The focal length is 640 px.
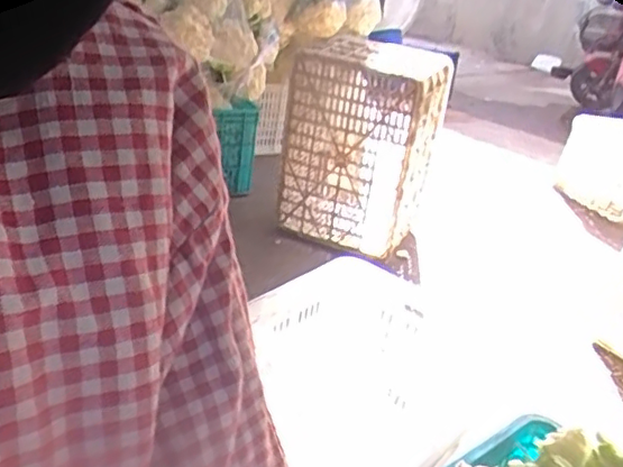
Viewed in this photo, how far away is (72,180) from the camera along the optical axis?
161mm

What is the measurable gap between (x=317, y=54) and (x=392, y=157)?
1.041ft

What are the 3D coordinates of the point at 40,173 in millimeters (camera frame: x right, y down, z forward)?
(-67, -15, 159)

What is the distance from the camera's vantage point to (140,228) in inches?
6.69

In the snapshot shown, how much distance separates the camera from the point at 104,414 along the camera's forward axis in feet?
0.54

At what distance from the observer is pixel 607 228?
2114 mm

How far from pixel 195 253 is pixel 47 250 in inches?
2.14

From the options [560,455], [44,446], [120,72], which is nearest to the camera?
[44,446]

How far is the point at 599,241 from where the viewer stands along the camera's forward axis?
6.982ft

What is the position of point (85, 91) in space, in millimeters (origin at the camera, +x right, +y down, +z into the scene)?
(-59, -37, 167)

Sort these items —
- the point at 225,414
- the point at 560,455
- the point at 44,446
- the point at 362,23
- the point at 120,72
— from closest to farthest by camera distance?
the point at 44,446, the point at 120,72, the point at 225,414, the point at 560,455, the point at 362,23

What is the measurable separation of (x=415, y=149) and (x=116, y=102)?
145.0 centimetres

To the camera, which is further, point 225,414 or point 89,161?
point 225,414

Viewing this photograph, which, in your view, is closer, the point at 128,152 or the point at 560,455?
the point at 128,152

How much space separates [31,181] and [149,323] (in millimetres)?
46

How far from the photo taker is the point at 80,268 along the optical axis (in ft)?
0.52

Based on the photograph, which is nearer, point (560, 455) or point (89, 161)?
point (89, 161)

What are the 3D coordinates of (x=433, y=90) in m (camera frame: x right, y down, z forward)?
(0.294, -0.344, 1.549)

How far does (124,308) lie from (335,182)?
4.727 feet

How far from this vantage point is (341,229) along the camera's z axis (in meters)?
1.64

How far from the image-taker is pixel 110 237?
0.16 metres

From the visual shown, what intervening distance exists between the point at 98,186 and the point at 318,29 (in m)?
1.88

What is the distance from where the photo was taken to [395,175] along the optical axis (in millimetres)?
1544
